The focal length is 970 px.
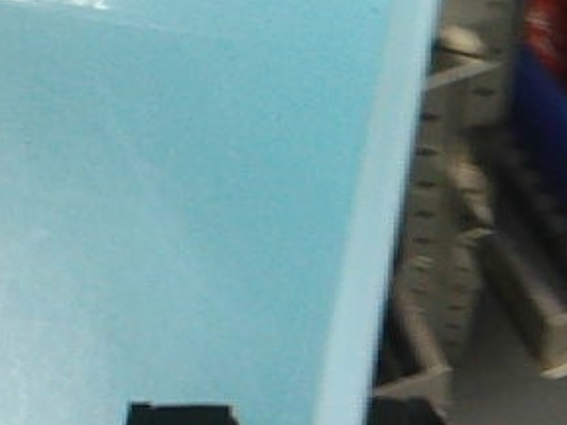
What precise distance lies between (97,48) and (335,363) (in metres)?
0.129

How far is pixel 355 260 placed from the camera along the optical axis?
11.8 cm

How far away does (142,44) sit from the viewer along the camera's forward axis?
0.218 metres

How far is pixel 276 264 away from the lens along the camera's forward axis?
21.2 cm

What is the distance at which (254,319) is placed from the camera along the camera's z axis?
0.207 meters

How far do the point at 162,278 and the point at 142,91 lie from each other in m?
0.043

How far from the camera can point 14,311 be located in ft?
0.685

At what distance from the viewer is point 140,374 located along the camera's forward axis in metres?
0.204

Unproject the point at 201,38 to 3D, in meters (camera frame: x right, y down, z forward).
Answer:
(-0.019, -0.039, 0.218)

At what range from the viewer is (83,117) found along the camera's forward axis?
0.709 ft

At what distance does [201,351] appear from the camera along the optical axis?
20.5 cm

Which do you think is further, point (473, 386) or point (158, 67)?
point (473, 386)

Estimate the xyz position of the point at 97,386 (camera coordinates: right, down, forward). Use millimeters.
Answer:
(-39, 37, 204)

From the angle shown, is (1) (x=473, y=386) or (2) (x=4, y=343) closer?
(2) (x=4, y=343)

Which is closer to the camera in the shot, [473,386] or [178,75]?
[178,75]

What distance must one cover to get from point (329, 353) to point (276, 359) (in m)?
0.097

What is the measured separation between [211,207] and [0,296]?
49 mm

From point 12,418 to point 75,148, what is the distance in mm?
59

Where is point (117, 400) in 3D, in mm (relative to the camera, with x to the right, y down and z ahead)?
(-35, 39, 202)

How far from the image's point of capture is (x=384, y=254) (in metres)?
0.119

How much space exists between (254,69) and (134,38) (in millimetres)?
28
